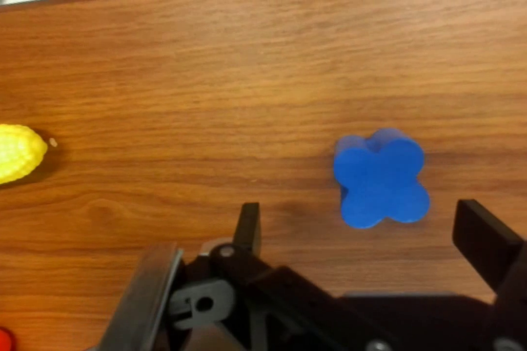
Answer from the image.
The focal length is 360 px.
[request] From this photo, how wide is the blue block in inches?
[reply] Maybe 1.4 inches.
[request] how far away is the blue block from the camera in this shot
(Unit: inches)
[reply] Maybe 6.2 inches.
